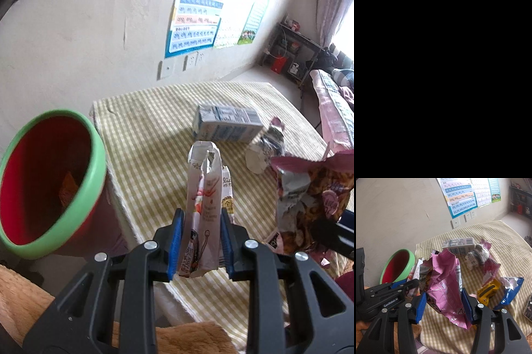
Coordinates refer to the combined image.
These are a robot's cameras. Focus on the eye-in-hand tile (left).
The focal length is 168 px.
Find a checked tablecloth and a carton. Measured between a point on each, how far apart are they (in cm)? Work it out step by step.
Checked tablecloth: at (160, 131), depth ≈ 26.4 cm
Carton: at (226, 124), depth ≈ 24.4 cm
Gap in the image plane ≈ 10.7 cm
Depth gap = 26.4 − 24.4 = 2.0 cm
Distance = √(gap in the image plane² + depth gap²) = √(10.7² + 2.0²) = 10.9 cm
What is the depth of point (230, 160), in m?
0.269
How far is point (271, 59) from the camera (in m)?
1.814
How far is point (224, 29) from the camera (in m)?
0.706
